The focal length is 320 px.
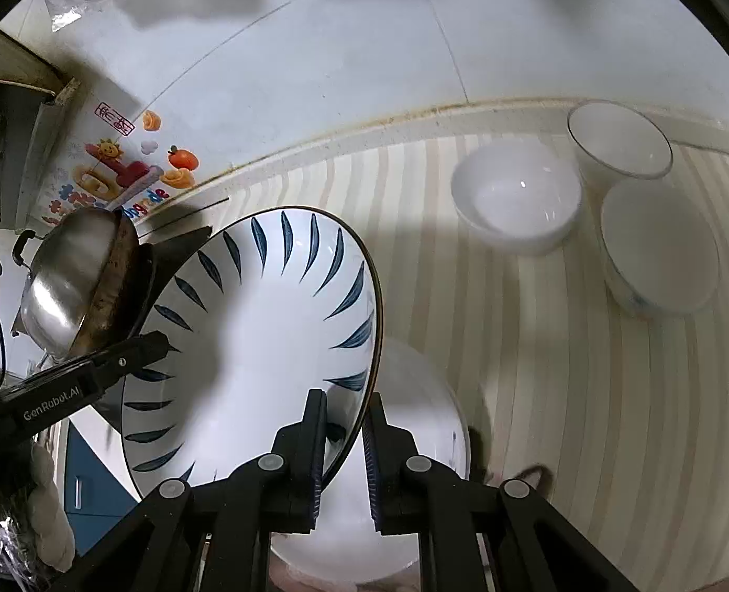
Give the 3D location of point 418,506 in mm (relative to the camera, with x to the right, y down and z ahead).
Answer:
(14, 50, 65)

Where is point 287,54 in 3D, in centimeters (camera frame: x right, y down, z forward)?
(-8.1, -28.1, 28.7)

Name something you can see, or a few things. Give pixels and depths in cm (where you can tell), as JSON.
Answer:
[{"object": "steel wok", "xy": [77, 276], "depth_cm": 34.5}, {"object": "plate", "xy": [261, 339], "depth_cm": 17.7}, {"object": "cat-shaped mat", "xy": [528, 475]}]

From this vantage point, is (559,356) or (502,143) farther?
(502,143)

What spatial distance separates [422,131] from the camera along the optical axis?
1.215 feet

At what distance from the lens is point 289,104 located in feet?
1.200

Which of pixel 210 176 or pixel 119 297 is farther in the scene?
pixel 210 176

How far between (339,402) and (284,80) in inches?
14.93

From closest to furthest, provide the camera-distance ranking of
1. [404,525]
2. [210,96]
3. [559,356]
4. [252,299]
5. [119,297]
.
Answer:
[404,525]
[252,299]
[559,356]
[210,96]
[119,297]

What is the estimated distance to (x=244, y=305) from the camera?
18.9 centimetres

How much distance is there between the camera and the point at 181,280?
0.189m

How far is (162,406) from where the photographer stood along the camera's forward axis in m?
0.164

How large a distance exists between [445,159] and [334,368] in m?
0.309

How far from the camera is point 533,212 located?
0.923 feet

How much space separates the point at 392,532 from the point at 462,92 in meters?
0.400

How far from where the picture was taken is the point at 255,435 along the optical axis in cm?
15.3

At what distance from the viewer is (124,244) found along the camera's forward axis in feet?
1.341

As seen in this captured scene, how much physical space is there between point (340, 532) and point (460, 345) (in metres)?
0.191
